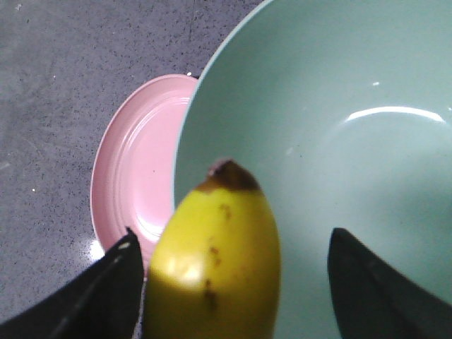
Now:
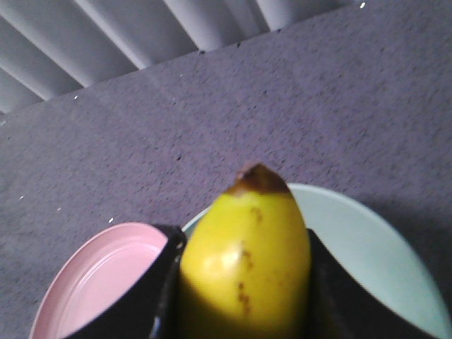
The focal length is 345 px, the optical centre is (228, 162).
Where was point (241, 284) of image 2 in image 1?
moved
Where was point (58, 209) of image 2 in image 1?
[91, 80]
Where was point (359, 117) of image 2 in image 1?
out of view
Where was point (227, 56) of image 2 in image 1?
out of view
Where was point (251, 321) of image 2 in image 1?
moved
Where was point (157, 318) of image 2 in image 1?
on the gripper
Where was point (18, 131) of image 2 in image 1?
[35, 10]
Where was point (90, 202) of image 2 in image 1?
[120, 67]
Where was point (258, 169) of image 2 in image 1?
moved
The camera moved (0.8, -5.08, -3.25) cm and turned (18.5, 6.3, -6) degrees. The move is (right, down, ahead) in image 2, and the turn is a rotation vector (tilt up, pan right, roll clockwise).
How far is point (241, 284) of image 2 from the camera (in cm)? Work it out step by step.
Same point in image 1: it moved, so can't triangulate
Estimated depth ~ 7.6 cm
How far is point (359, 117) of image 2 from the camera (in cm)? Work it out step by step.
Same point in image 1: out of view, so can't triangulate
Estimated depth ~ 35.1 cm
